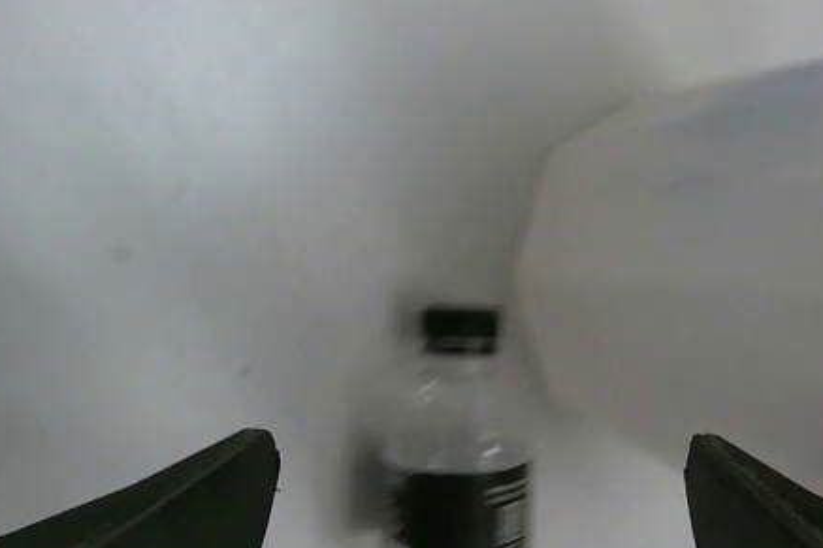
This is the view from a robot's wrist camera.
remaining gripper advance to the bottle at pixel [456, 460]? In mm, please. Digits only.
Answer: 66
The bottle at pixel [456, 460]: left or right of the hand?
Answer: left
